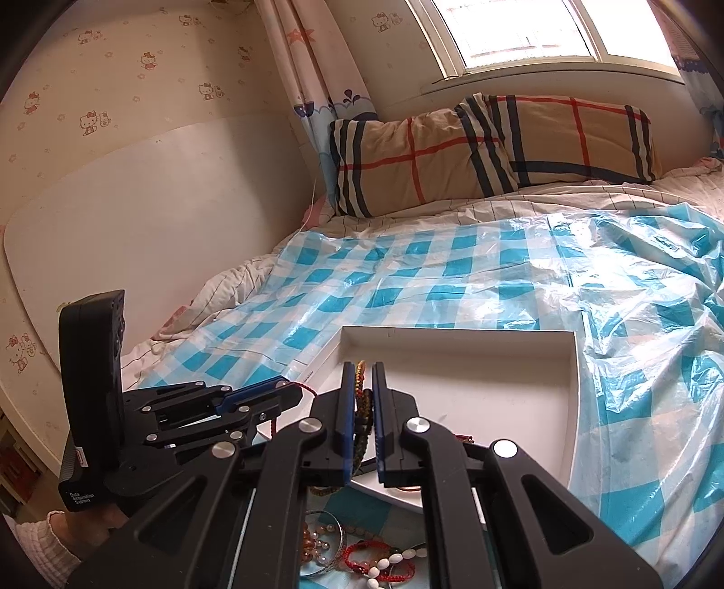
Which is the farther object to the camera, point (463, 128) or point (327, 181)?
point (327, 181)

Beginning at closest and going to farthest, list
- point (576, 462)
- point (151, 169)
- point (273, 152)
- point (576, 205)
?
point (576, 462)
point (576, 205)
point (151, 169)
point (273, 152)

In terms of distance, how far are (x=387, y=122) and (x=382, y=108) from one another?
12.7cm

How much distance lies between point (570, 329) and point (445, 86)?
38.15 inches

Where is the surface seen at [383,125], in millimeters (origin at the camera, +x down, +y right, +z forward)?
(-640, 70, 850)

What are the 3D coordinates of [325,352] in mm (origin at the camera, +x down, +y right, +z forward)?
(62, -50, 355)

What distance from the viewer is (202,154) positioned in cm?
80.8

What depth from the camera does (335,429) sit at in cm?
7.7

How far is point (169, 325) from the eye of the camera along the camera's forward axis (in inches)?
23.94

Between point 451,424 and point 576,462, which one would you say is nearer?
point 576,462

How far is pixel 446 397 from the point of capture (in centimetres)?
25.9

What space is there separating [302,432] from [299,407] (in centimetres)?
26.2

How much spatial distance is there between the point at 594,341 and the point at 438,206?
0.681 m

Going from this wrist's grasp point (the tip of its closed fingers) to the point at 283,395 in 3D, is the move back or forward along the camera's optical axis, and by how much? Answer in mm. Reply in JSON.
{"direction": "forward", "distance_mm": 52}

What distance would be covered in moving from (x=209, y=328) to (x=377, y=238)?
0.514m

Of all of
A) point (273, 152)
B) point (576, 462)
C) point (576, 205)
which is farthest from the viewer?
point (273, 152)

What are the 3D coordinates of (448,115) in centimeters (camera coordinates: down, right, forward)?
(-61.9, 27.8, 73.2)

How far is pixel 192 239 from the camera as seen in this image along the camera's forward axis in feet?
2.677

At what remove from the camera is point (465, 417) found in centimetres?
23.0

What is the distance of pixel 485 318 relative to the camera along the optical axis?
0.337 m

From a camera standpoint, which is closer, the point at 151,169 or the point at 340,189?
the point at 151,169

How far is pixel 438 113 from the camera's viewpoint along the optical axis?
75.3cm

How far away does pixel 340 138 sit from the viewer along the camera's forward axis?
0.897 m

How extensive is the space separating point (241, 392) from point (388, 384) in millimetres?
177

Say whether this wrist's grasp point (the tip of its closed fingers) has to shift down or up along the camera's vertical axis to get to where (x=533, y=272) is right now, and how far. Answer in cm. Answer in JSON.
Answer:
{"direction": "up", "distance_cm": 8.5}

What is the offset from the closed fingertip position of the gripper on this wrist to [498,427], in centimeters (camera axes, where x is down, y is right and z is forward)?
(7.2, 11.7, 7.7)

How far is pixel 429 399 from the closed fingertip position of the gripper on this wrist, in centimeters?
16.3
